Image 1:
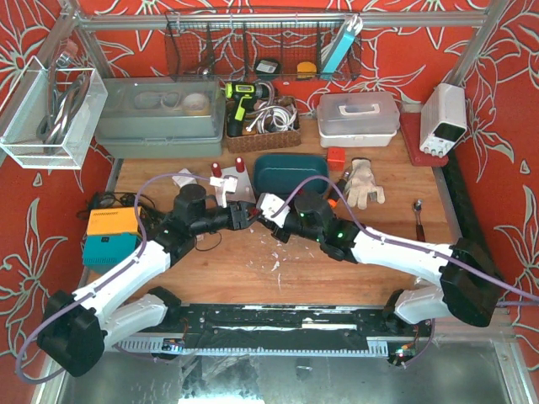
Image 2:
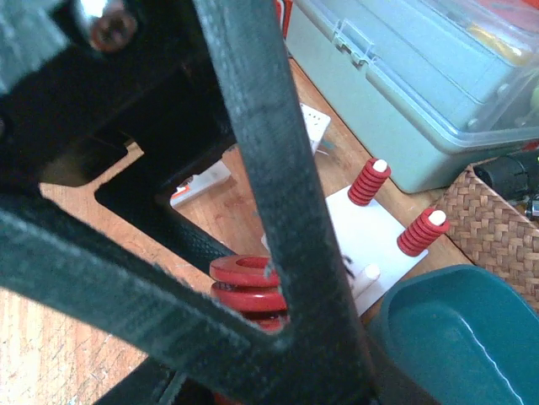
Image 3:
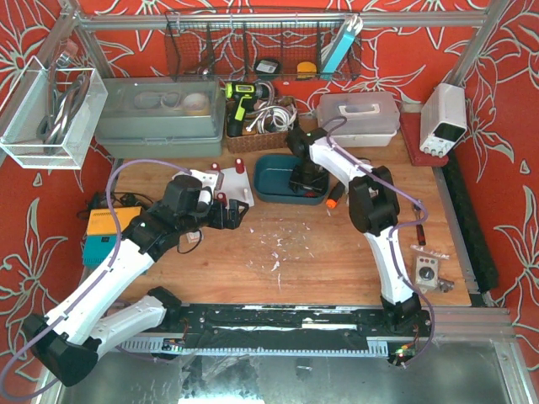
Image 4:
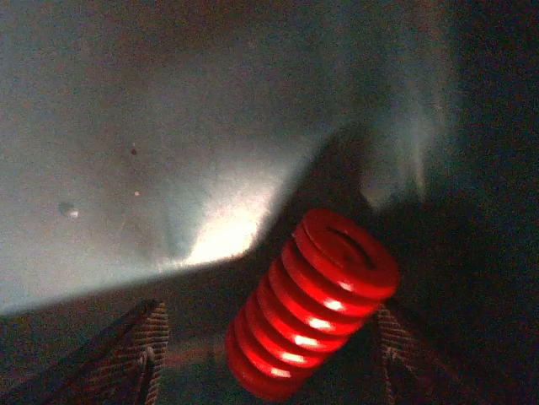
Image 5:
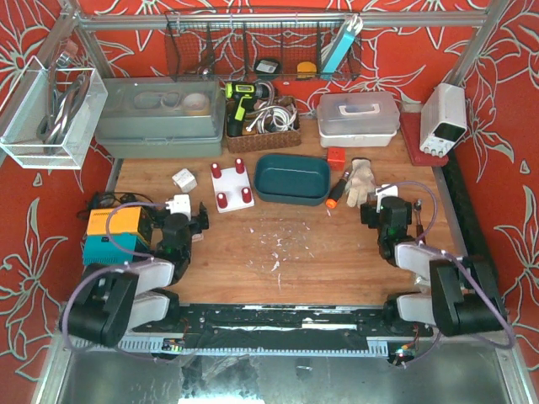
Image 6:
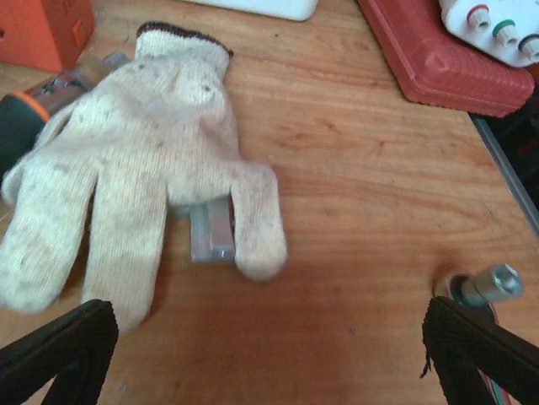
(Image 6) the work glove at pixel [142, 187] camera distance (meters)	0.139
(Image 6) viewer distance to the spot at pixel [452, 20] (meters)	0.251
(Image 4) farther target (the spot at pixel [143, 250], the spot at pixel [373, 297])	spot at pixel [143, 250]
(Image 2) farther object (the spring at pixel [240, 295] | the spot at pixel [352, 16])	spot at pixel [352, 16]
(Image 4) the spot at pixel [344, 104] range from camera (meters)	0.086
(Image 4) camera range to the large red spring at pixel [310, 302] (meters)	0.083
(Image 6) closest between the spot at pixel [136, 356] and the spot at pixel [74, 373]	spot at pixel [74, 373]
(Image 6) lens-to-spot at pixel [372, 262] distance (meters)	0.185
